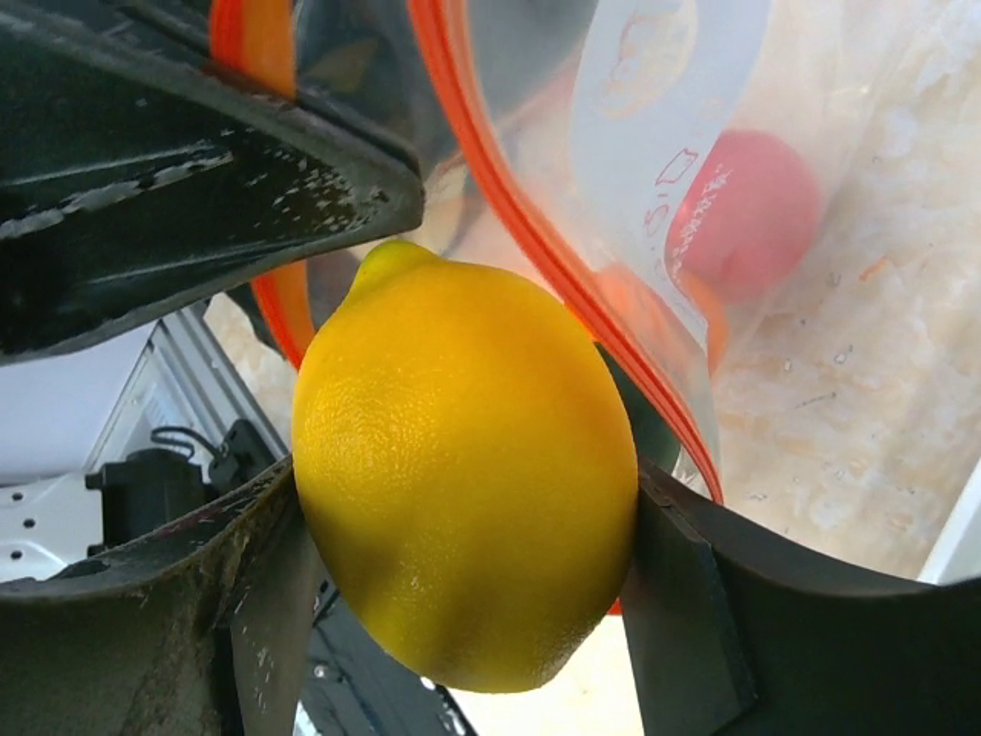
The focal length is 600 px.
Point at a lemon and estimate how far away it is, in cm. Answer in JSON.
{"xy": [460, 476], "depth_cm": 9.1}
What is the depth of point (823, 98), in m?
0.312
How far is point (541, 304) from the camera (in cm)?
10.8
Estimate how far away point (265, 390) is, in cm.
55.4
